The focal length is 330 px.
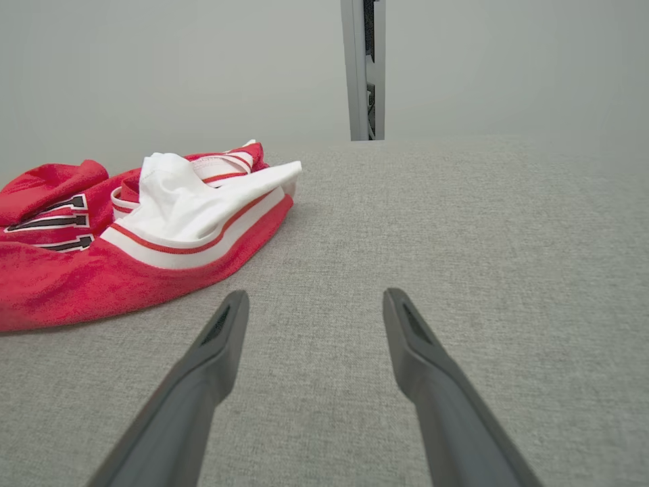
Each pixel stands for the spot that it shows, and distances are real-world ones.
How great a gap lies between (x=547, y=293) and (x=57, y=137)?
3.207 ft

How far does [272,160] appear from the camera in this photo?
0.355 meters

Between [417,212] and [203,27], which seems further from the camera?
[203,27]

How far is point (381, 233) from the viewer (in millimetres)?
226

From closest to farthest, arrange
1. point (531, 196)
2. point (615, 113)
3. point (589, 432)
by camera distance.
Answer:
point (589, 432) → point (531, 196) → point (615, 113)

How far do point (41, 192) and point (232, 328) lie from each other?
26.1 cm

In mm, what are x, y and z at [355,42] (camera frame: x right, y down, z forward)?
(51, -339, 588)

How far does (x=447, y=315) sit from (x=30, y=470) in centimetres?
20.6

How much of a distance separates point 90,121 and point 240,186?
0.728 metres

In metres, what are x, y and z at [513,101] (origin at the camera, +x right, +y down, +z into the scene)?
(0.328, -0.247, 0.606)

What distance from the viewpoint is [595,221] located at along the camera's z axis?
21.9 cm

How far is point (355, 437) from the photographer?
0.129 metres

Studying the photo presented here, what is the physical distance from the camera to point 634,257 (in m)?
0.190

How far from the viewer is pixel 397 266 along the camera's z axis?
199 mm

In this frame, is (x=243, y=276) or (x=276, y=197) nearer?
(x=243, y=276)

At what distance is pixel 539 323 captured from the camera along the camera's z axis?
16.1 cm

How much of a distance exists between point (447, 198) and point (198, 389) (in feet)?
0.750

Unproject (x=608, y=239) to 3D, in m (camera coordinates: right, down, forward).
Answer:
(0.171, -0.002, 0.204)

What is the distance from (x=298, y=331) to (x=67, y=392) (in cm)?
12.2

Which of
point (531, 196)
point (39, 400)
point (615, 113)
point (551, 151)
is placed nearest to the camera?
point (39, 400)

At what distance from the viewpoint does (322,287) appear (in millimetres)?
191

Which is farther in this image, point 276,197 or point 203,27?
point 203,27

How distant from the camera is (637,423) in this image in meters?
0.123
